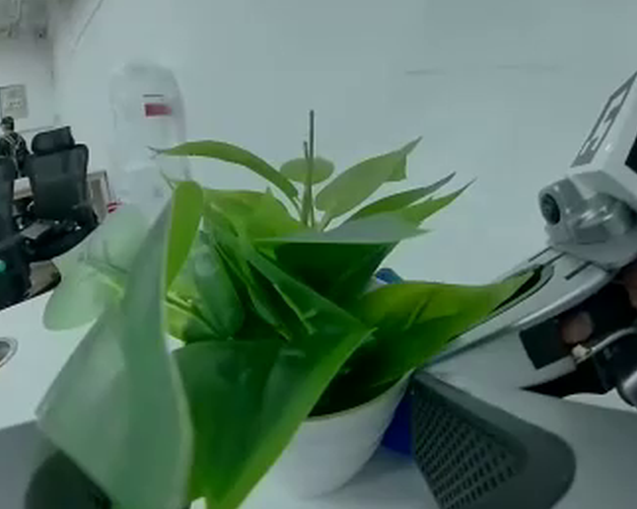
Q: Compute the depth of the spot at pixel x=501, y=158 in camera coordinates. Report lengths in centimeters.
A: The depth is 54.9 centimeters.
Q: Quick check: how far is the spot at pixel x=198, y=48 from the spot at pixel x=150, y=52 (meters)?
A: I get 0.511 meters.
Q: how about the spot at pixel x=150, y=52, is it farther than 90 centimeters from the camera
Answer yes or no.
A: Yes
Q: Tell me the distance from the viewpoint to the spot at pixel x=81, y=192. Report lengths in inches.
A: Somewhere near 67.4 inches.
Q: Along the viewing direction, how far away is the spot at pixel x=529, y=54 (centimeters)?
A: It's about 44.4 centimeters away.
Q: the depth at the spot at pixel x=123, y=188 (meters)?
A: The spot at pixel x=123, y=188 sits about 1.212 meters away.
